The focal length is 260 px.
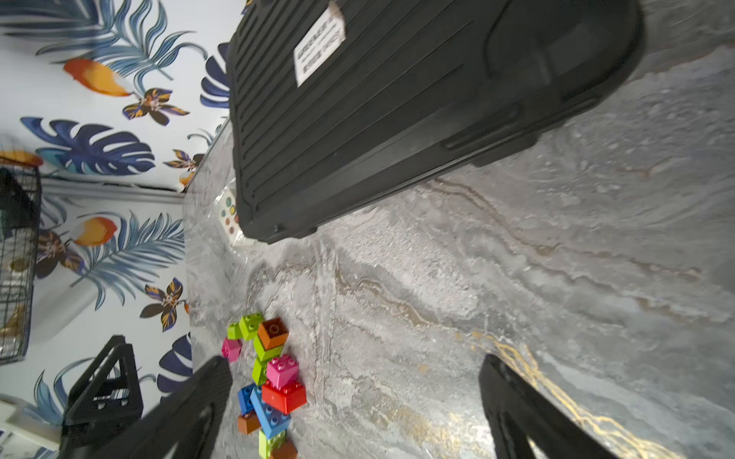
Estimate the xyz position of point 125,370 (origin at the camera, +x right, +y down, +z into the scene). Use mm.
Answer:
(-309, 182, 344)

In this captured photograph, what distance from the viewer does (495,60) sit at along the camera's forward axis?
126 millimetres

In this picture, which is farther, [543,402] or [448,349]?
[448,349]

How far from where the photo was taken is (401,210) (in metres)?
0.251

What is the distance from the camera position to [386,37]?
0.175m

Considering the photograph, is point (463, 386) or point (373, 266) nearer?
point (463, 386)

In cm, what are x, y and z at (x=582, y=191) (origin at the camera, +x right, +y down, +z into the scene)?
(14.1, -2.0, 16.0)

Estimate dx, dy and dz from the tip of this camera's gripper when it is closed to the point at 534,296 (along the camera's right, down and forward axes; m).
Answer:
(0.121, -0.005, 0.080)

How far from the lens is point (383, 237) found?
264 mm

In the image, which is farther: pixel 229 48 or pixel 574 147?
pixel 229 48

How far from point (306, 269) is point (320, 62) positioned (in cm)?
23.2

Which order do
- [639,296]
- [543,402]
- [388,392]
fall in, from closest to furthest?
1. [543,402]
2. [639,296]
3. [388,392]

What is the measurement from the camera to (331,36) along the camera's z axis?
213 mm

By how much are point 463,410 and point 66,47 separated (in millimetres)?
731

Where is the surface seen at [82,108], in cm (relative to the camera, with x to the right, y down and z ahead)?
(-54.9, -21.7, 51.5)

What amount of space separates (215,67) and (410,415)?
0.629 metres

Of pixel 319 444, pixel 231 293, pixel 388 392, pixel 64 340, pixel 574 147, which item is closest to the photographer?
pixel 574 147

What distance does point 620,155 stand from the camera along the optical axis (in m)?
0.149

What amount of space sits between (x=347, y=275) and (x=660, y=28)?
0.285 metres

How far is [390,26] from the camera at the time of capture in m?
0.173

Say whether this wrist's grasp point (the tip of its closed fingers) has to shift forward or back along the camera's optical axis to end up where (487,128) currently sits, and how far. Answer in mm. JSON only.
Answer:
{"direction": "forward", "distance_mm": 41}

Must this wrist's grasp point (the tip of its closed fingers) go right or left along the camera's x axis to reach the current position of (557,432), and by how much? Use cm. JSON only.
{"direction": "right", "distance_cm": 4.8}

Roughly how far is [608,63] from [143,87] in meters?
0.691

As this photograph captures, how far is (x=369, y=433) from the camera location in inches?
10.61

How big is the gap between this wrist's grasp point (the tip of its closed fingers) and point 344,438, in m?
0.268

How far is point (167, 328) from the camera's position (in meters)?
0.708

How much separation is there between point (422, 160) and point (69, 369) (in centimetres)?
87.1
